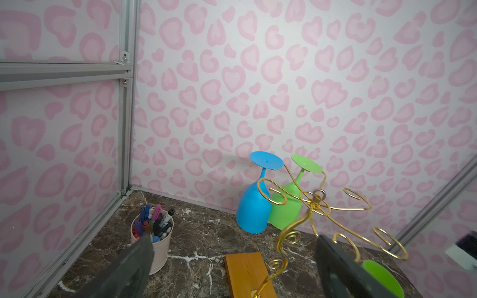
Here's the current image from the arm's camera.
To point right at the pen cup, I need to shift 16.7 cm left and 27.2 cm down.
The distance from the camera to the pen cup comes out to 38.2 cm.
